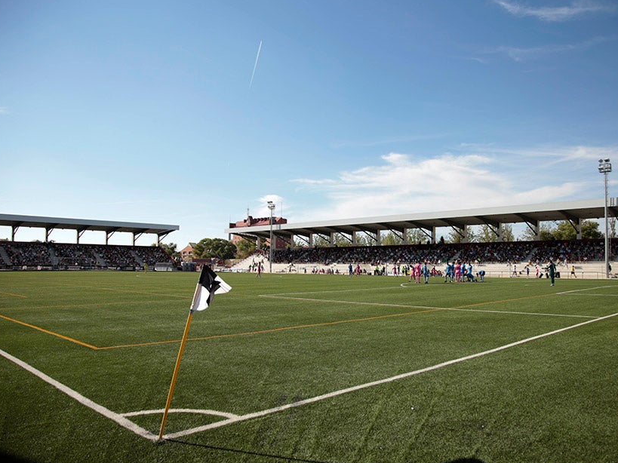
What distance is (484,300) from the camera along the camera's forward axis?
18.5m

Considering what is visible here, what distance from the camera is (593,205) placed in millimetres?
45681

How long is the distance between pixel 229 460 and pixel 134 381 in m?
2.97

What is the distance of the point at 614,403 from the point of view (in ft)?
16.3

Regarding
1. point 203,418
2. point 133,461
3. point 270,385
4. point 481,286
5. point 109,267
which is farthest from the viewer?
point 109,267

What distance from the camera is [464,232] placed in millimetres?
61558

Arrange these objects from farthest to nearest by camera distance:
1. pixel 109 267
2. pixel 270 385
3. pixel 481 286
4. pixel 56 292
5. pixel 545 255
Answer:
1. pixel 109 267
2. pixel 545 255
3. pixel 481 286
4. pixel 56 292
5. pixel 270 385

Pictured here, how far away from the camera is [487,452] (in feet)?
12.4

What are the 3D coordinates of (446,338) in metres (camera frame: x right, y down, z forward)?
(2.94, 2.29, 9.34)

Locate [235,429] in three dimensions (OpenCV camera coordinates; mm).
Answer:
(-715, 1930, 4337)

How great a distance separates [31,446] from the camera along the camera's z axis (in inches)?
158

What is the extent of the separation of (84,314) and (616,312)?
54.9ft

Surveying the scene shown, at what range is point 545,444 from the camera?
12.8 feet

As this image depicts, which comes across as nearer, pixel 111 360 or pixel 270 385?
pixel 270 385

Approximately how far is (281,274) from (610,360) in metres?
52.4

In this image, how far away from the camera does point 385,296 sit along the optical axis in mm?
20878

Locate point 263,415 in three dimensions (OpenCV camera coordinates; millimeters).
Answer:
(-476, 1954, 4720)

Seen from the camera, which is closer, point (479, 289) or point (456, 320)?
point (456, 320)

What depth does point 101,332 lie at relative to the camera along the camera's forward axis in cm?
1044

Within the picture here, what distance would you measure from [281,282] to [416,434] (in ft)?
105

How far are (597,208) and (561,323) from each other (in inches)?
1689

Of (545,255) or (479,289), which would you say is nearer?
(479,289)

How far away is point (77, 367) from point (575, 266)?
175 ft
